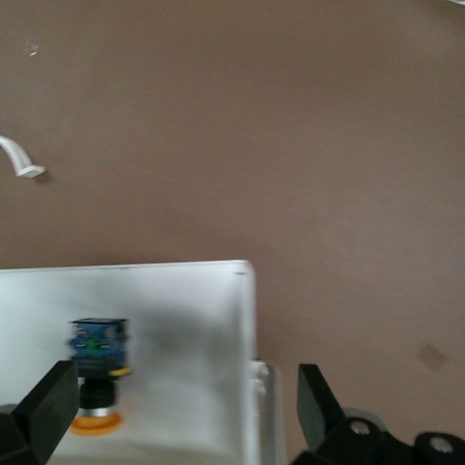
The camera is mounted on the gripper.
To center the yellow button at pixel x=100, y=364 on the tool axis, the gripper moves 73 millimeters to the left and 49 millimeters down.
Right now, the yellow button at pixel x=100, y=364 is 138 millimeters from the gripper tips.
